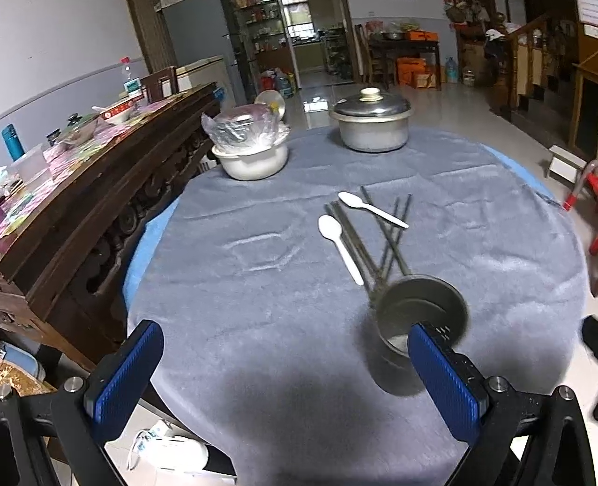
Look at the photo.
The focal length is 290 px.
the dark empty metal cup near [414, 299] distance to camera	242 millimeters
the lidded steel pot near [370, 122] z-depth	577 millimeters
the spot at pixel [195, 291] depth from viewpoint	400 millimeters
extra depth of the spot at pixel [241, 12] over the spot at pixel [388, 298]	3001 millimeters
the cluttered dark wooden sideboard near [63, 218] distance from viewpoint	326 millimeters
